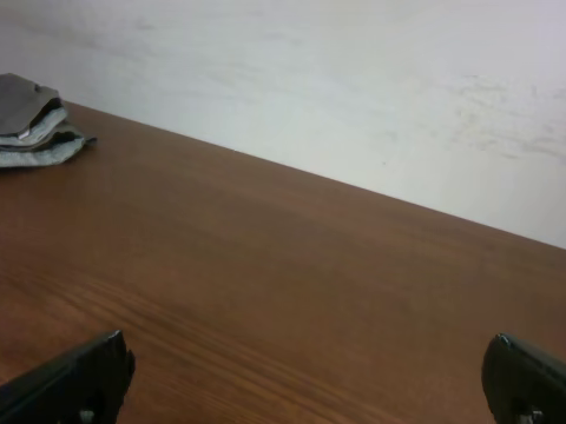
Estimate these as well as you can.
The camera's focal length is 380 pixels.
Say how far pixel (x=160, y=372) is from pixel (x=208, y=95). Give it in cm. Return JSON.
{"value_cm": 50.5}
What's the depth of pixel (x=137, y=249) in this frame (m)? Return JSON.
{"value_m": 0.409}
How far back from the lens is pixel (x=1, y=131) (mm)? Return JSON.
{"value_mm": 513}
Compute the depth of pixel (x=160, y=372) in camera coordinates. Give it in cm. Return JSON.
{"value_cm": 28.4}
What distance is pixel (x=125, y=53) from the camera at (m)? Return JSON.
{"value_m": 0.700}
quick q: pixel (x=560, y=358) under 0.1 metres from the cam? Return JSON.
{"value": false}
